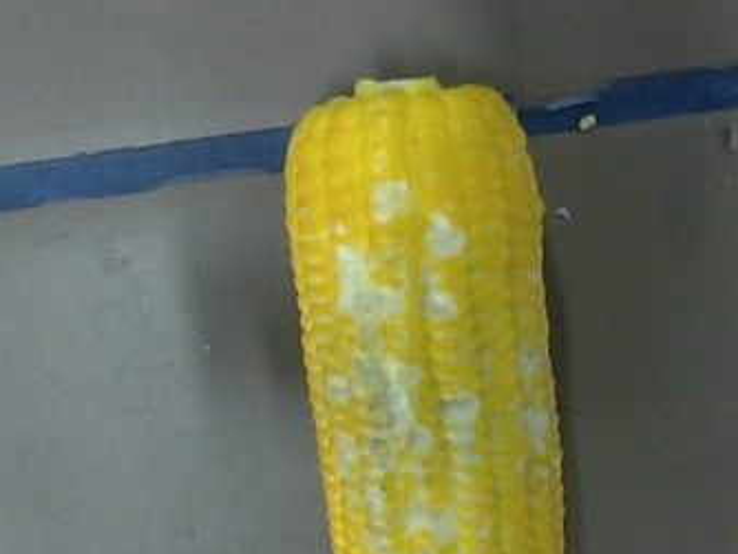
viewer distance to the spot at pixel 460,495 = 0.194 m
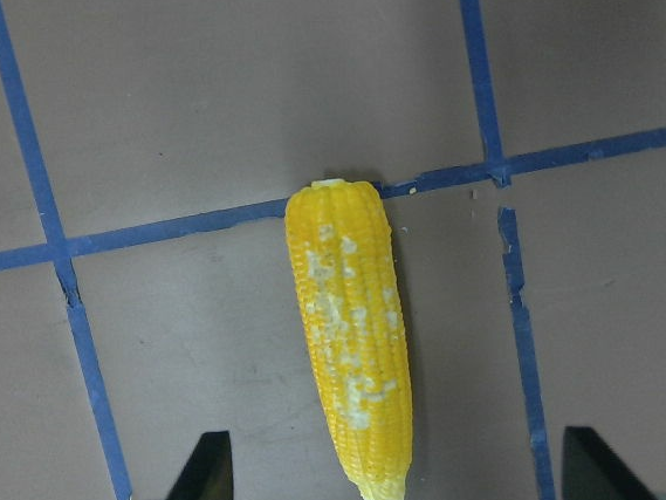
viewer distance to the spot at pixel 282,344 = 0.305 m
